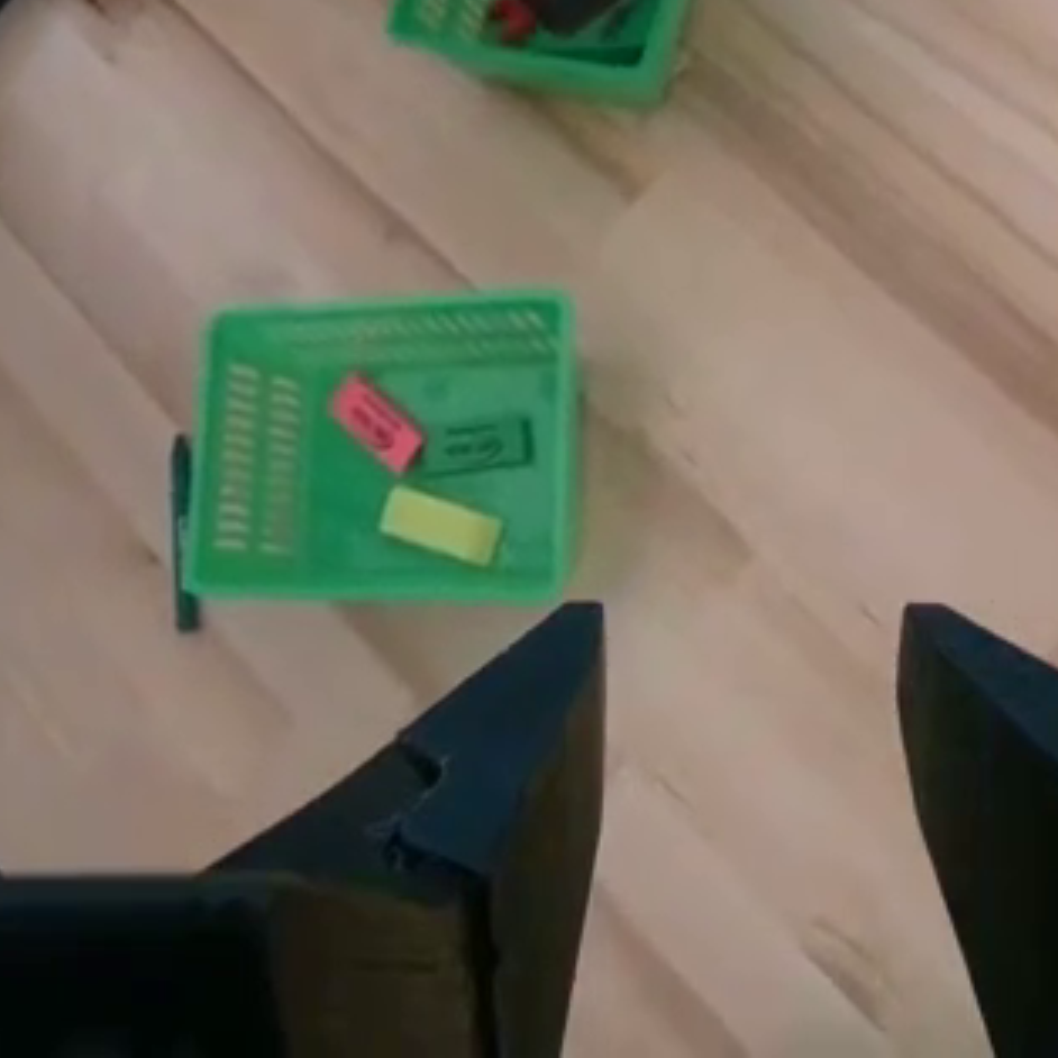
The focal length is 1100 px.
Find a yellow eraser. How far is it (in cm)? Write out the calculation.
Location: (419, 520)
Opposite edges: (385, 507), (497, 544)
Apparent size = √((497 − 385)² + (544 − 507)²) = 118 px
True size ≈ 5.1 cm
Distance from the camera = focal length × true size / apparent size = 1100 × 5.1 / 118 = 47.5 cm
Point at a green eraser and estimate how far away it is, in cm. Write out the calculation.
Location: (486, 446)
Opposite edges: (423, 452), (530, 439)
Apparent size = √((530 − 423)² + (452 − 439)²) = 108 px
True size ≈ 4.7 cm
Distance from the camera = focal length × true size / apparent size = 1100 × 4.7 / 108 = 47.9 cm
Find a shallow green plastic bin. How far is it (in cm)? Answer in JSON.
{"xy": [463, 355], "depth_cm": 45.5}
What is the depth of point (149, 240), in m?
0.513
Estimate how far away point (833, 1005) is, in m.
0.397
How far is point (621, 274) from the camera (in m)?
0.457
